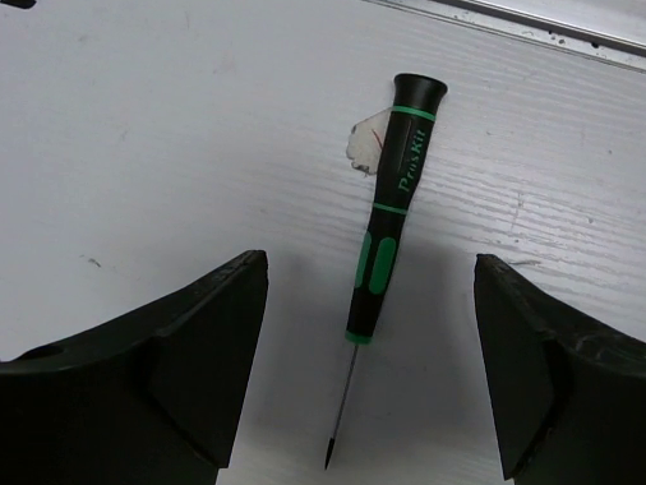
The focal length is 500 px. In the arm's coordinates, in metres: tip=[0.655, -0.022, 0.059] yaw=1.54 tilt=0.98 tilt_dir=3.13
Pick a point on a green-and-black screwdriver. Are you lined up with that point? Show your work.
Green-and-black screwdriver: at (419, 93)
Where the gripper would land, going straight down: (373, 262)
Gap right in the picture: about 0.015 m
Gap up in the picture: about 0.059 m
Picture right, in the arm's axes = (cos(yaw), sin(yaw)) = (cos(1.54), sin(1.54)) = (0.031, 1.000)
Picture up, in the arm's axes = (-sin(yaw), cos(yaw)) = (-1.000, 0.031)
Move = gap right * picture right + gap up * picture up = 0.015 * (0.031, 1.000) + 0.059 * (-1.000, 0.031) = (-0.059, 0.017) m
Goal = tip + move = (0.655, -0.022) + (-0.059, 0.017) = (0.596, -0.005) m
Distance to move = sqrt((-0.059)^2 + 0.017^2) = 0.061 m
Lined up (within 0.02 m)? 0.061 >= 0.02, so no
